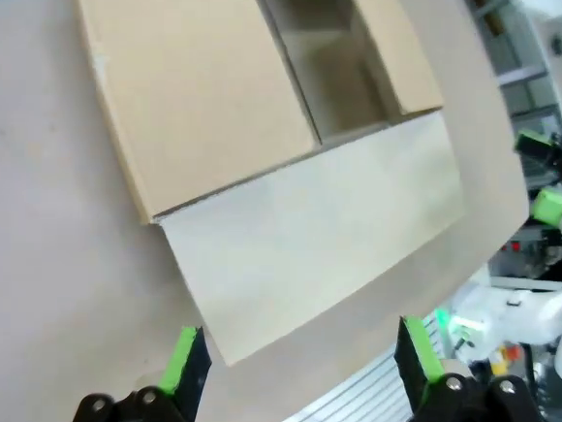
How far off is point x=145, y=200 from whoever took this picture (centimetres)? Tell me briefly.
Point x=145, y=200 sits about 23.5 cm away.
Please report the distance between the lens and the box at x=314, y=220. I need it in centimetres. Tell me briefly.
Roughly 30.5 cm.
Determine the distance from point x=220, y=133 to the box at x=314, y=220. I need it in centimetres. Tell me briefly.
Best guess: 11.6 cm.
